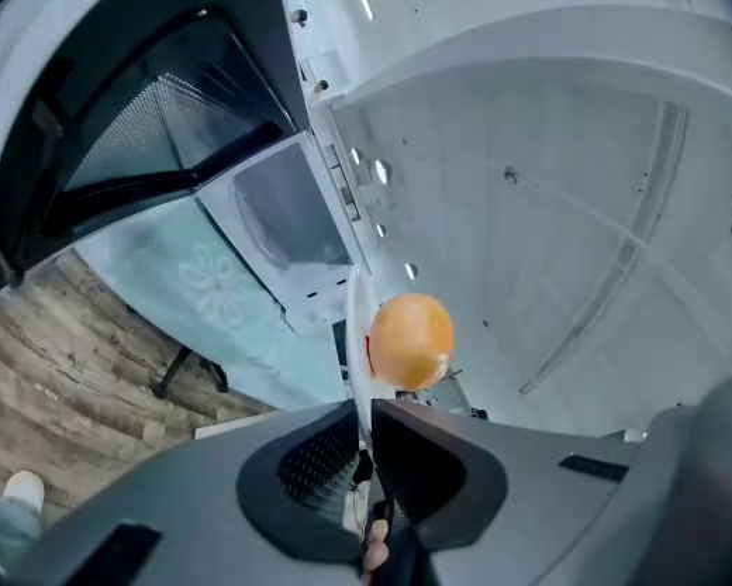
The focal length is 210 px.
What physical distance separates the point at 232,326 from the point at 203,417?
3.034ft

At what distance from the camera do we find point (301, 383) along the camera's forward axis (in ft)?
1.568

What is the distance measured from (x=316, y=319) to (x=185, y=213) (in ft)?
1.186

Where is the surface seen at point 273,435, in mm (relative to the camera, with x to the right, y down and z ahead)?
(-34, 53, 66)

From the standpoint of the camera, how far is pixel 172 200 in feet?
0.828

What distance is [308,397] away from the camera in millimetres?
516

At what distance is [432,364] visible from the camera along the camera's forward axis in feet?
0.436

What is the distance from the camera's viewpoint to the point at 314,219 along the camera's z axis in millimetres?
428

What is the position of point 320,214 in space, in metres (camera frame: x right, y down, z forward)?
(-0.094, -0.163, 0.423)

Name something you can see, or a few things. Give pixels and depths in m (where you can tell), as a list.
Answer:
- bun [411,340]: 0.131 m
- plate [355,345]

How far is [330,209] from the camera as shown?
392 mm

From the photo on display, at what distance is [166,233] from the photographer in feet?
0.787

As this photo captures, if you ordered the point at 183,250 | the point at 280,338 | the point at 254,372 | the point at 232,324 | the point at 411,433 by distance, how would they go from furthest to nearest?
1. the point at 280,338
2. the point at 254,372
3. the point at 232,324
4. the point at 183,250
5. the point at 411,433

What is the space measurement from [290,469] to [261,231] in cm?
45.5

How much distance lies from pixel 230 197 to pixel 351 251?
10.70 inches

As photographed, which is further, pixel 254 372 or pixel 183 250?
pixel 254 372

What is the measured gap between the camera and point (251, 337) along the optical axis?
1.200ft

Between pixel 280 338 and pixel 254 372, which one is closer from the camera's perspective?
pixel 254 372
